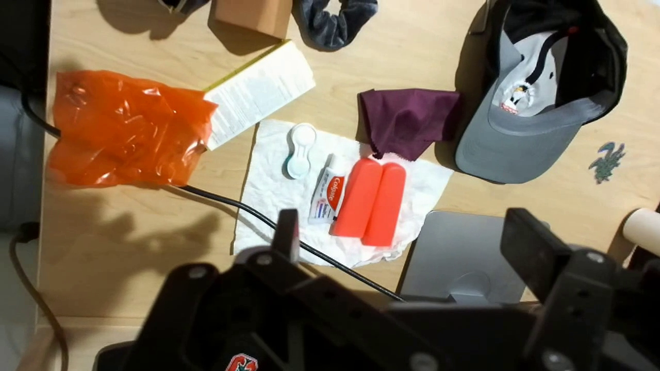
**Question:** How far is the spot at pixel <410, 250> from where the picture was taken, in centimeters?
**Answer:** 56.1 centimeters.

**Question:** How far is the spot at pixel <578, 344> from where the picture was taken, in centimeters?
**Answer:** 7.4 centimeters.

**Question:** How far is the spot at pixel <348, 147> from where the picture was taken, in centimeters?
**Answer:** 46.6 centimeters.

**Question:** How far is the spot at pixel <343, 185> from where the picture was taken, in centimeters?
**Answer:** 46.7 centimeters.

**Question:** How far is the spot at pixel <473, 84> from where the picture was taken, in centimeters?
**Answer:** 48.8 centimeters.

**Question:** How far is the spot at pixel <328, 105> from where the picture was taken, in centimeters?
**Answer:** 44.3 centimeters.

